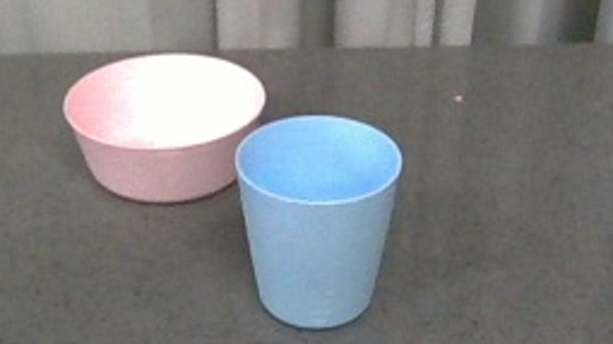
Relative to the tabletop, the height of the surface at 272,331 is 0 cm.
